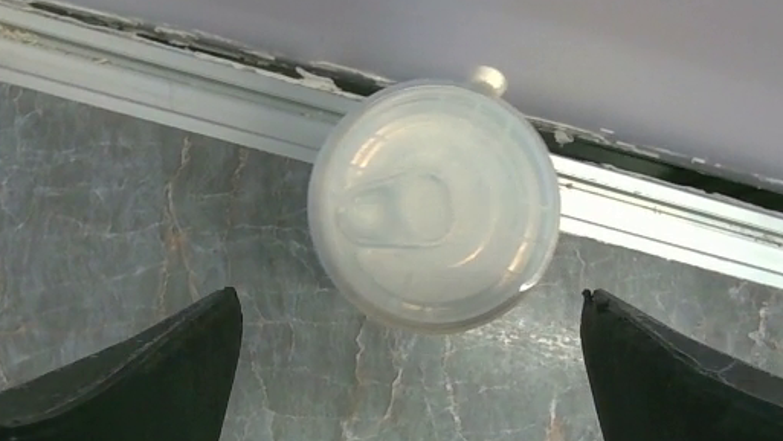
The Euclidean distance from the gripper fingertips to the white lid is 1.3 inches.
